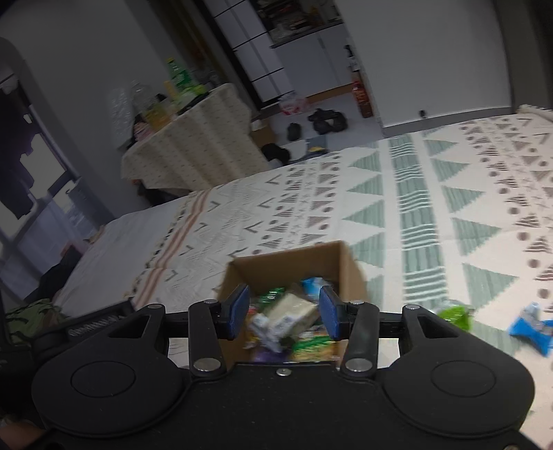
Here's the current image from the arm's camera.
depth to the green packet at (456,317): 0.202 m
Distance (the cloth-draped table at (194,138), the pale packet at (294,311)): 0.765 m
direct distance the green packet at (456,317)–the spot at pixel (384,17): 1.429 m
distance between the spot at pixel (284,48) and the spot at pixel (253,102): 1.107 m
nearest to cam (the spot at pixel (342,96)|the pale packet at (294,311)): the pale packet at (294,311)
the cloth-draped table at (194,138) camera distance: 0.830 m
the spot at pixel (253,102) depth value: 3.144 m
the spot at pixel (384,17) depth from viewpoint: 0.929 m
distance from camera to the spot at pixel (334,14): 2.026 m
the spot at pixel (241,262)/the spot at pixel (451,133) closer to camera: the spot at pixel (241,262)
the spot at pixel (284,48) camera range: 2.122 m
